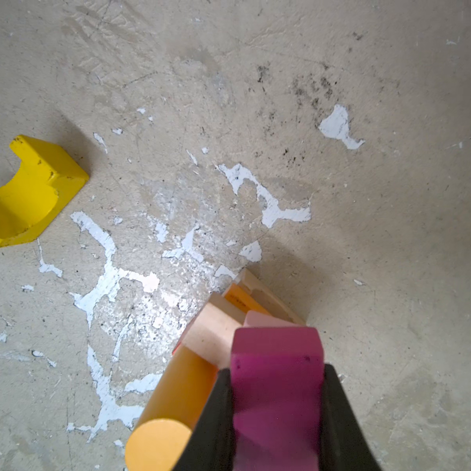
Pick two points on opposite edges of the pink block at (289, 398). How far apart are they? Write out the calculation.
Real size: about 2.7 cm
Edge pixels: (233, 398), (320, 398)
Apparent size = 320 - 233 = 87 px
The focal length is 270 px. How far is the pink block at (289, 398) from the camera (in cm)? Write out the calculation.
Distance from the camera = focal length * real size / apparent size = 270 * 2.7 / 87 = 8.4 cm
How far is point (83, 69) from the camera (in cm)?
16.7
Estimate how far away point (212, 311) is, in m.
0.127
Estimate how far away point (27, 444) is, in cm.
19.6
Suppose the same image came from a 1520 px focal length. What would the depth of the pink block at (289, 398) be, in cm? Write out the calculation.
Distance from the camera = focal length * real size / apparent size = 1520 * 2.7 / 87 = 47.2 cm
